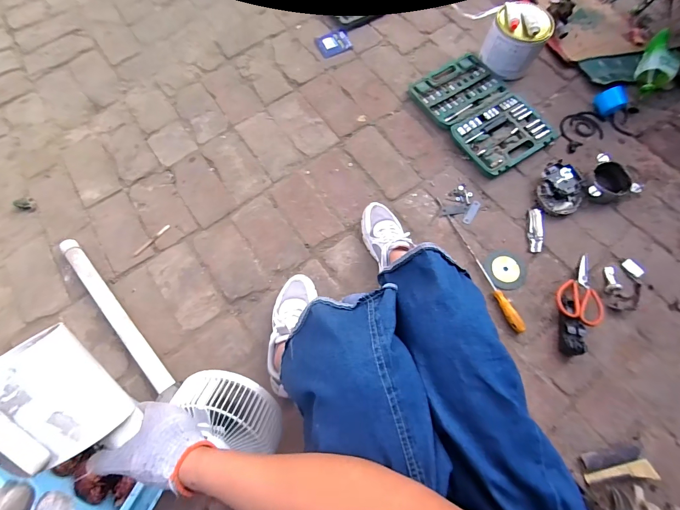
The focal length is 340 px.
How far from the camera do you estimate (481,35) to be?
108.5 centimetres

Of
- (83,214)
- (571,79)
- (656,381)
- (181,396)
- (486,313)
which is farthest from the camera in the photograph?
(571,79)

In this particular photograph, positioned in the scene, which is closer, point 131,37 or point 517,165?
point 517,165

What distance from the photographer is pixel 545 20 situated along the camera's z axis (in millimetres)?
931

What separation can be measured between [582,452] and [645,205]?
0.672 metres

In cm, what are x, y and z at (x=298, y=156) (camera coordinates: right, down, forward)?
(-12.1, -28.6, 97.3)

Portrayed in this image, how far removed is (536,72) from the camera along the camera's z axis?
1071mm

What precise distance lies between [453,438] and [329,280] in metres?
0.541

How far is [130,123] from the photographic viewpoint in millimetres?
1035

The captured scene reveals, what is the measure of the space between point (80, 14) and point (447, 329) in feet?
5.335

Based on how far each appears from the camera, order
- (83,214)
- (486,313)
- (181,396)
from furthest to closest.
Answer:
(83,214) > (181,396) > (486,313)

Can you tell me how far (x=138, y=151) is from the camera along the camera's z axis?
100.2 cm

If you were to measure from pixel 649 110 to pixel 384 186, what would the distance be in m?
0.824

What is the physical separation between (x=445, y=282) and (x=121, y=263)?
85.1 cm

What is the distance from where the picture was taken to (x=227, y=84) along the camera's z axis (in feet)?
3.517

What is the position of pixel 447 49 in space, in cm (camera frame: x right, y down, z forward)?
(34.8, -66.5, 108.6)

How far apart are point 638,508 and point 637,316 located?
39.9 centimetres

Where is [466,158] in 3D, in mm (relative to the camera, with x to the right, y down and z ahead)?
(362, -274, 957)

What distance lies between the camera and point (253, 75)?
1077 millimetres

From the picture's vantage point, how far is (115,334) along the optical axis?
80.6cm

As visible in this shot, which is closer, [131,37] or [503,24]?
[503,24]

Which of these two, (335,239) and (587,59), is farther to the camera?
(587,59)

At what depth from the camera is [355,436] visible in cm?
32.6
